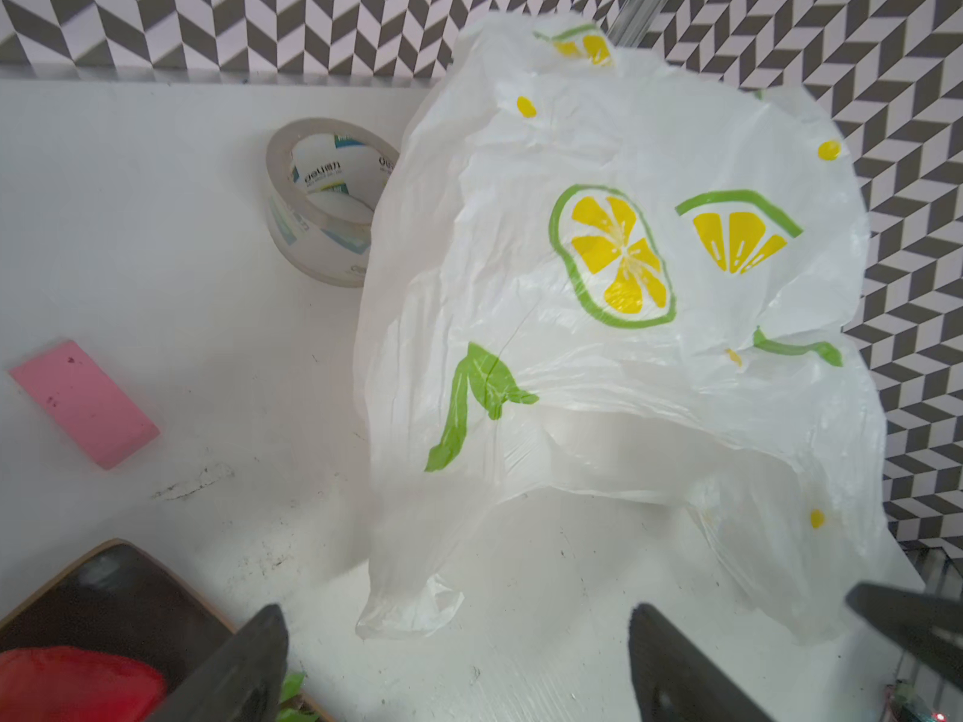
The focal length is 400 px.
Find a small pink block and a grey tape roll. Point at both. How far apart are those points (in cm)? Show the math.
Small pink block: at (63, 379), depth ~ 20.4 cm
Grey tape roll: at (328, 161), depth ~ 30.3 cm
Offset across the image ~ 19.0 cm
Depth offset = 30.3 - 20.4 = 9.9 cm
Distance = sqrt(offset across the image**2 + depth offset**2) = sqrt(19.0**2 + 9.9**2) = 21.4 cm
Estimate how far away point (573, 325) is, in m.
0.16
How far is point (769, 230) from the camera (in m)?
0.24
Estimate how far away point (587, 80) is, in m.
0.22
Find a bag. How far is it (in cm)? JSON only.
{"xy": [620, 246], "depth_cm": 16.9}
